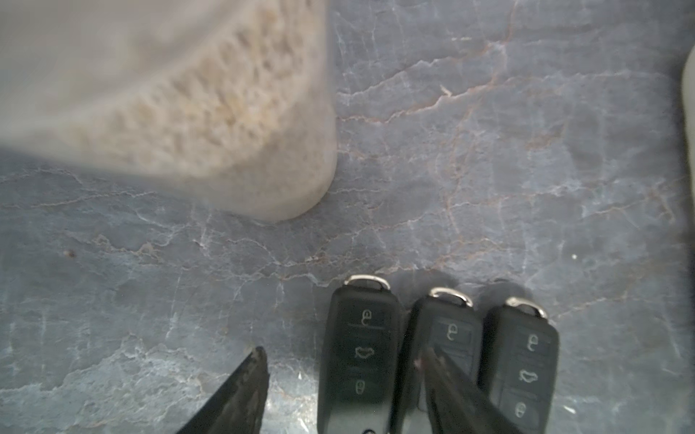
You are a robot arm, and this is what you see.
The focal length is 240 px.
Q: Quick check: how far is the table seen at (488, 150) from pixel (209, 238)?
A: The distance is about 15.4cm.
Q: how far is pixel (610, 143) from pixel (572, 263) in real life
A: Close to 6.7cm.
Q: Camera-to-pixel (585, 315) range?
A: The depth is 12.6cm.
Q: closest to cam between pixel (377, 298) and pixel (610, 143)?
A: Pixel (377, 298) is closest.
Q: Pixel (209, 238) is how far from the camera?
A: The camera is 12.5cm from pixel (209, 238).
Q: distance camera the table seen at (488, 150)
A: The camera is 13.2cm from the table seen at (488, 150).
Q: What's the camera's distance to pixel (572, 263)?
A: Estimated at 12.8cm.
